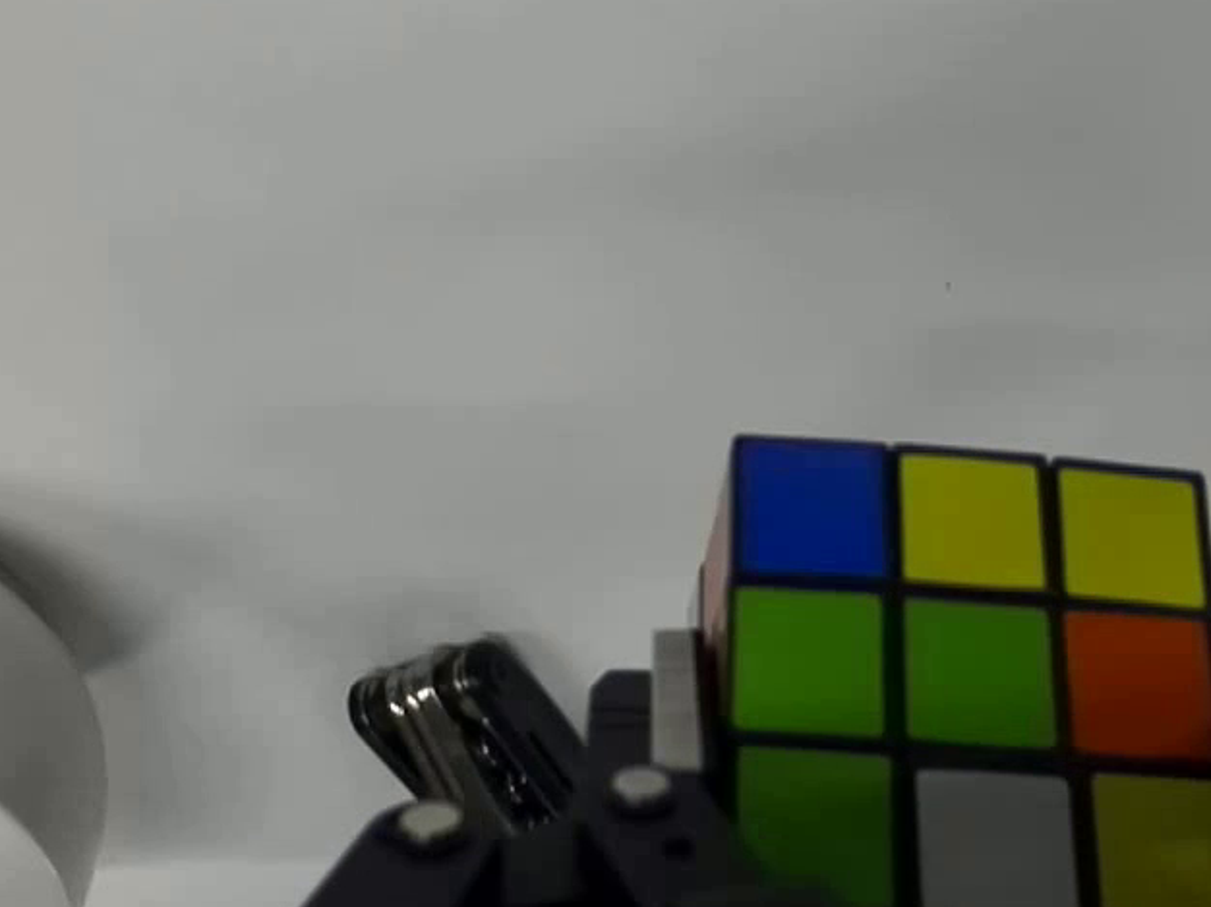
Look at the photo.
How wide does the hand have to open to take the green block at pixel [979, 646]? roughly 17 mm
